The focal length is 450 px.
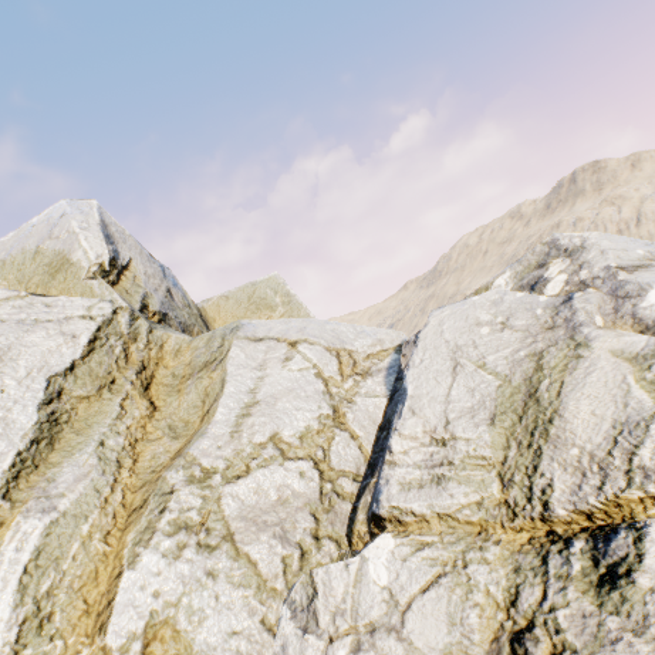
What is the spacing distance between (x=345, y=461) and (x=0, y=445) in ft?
15.9

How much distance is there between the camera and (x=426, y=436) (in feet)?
17.2

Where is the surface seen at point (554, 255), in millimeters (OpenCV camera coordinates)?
(3112, -965, 6608)

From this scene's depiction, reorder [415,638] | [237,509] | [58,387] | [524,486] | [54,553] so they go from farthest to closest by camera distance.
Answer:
1. [58,387]
2. [237,509]
3. [54,553]
4. [524,486]
5. [415,638]

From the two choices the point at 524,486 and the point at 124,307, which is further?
the point at 124,307

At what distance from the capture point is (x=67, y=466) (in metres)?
6.00

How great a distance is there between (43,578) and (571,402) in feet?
19.8

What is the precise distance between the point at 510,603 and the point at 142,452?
5.57 m

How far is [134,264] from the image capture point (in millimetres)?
10368

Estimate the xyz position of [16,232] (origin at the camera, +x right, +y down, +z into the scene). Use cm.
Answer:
(-714, -214, 1013)

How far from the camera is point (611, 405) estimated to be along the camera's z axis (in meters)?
4.19

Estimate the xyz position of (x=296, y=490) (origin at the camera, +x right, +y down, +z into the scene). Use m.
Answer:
(-0.47, 2.40, 6.44)

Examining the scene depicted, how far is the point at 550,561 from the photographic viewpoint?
3715 millimetres

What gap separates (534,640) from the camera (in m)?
3.46

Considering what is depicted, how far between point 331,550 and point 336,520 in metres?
0.44

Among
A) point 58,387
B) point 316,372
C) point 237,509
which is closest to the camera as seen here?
point 237,509

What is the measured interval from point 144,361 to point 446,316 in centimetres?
546

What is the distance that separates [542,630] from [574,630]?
261 mm

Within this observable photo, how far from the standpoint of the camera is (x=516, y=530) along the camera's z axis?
4.28 meters

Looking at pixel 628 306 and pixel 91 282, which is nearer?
pixel 628 306

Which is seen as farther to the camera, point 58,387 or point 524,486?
point 58,387

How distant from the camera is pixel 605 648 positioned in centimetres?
305

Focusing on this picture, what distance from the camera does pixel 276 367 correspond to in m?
8.02
